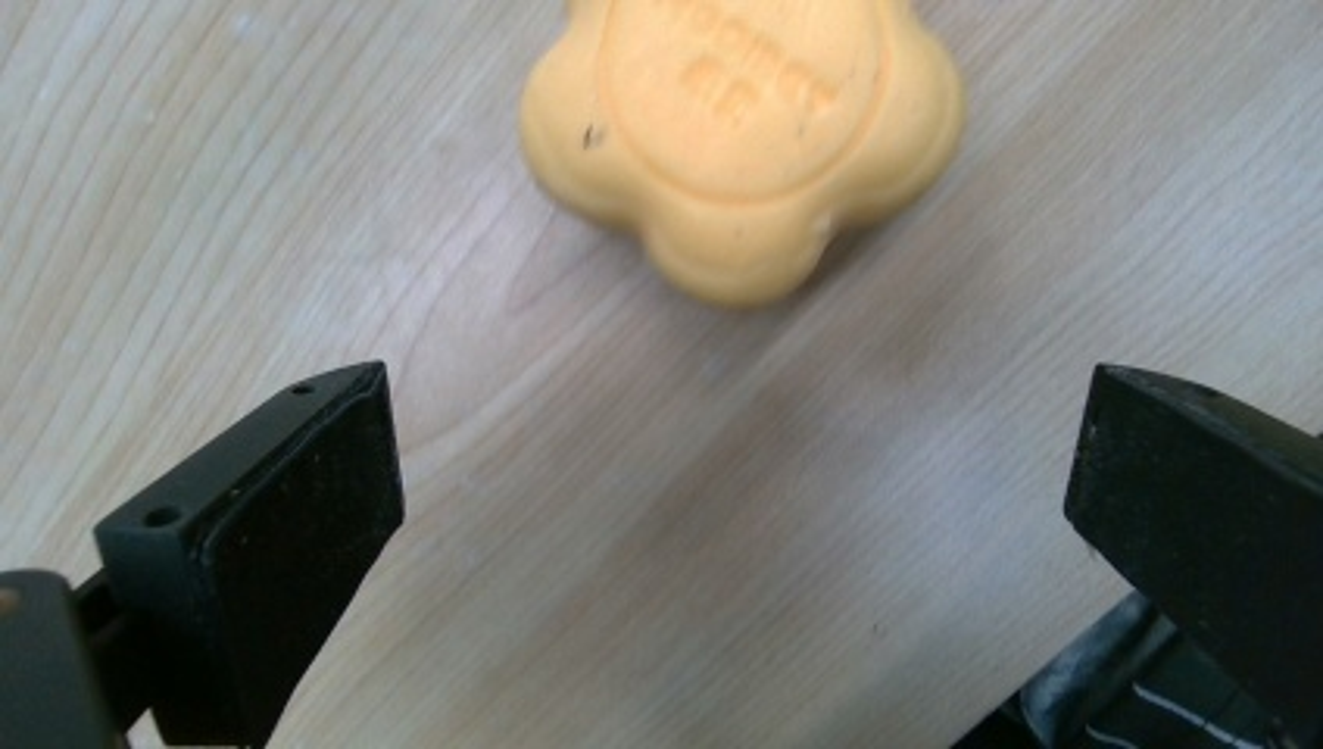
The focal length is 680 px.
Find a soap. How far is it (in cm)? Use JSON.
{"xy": [741, 126], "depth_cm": 9.0}
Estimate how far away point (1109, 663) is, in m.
0.134
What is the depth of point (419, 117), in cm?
12.8
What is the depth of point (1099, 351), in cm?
12.5
